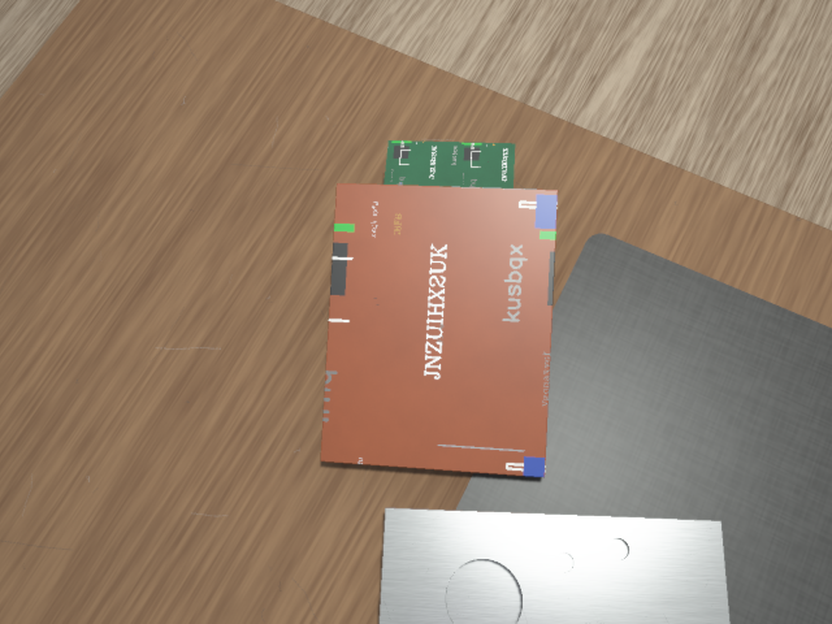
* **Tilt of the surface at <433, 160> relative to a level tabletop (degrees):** 0
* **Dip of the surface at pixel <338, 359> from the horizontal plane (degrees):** 16
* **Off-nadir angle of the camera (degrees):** 19
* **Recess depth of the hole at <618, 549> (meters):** 0.006
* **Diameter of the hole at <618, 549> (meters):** 0.014
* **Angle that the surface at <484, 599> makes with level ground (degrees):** 0
